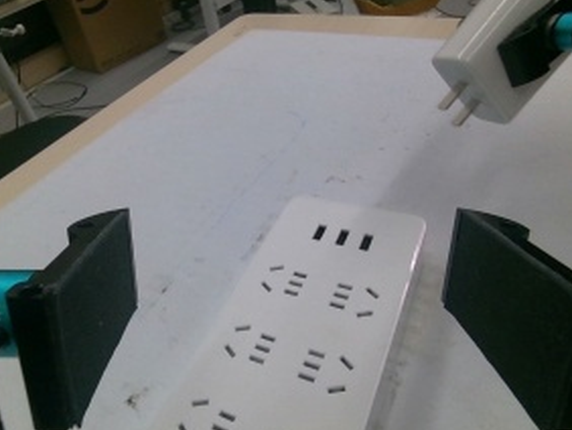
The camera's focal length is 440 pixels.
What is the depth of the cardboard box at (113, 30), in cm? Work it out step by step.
Actual size ≈ 56.8 cm
Edges: (59, 30), (163, 30)
Size in the image = 163 - 59 = 104 px
Depth = focal length · actual size / size in the image = 440 · 56.8 / 104 = 240.3 cm
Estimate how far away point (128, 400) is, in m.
0.237
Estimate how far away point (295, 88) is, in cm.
46.7
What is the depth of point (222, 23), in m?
2.203
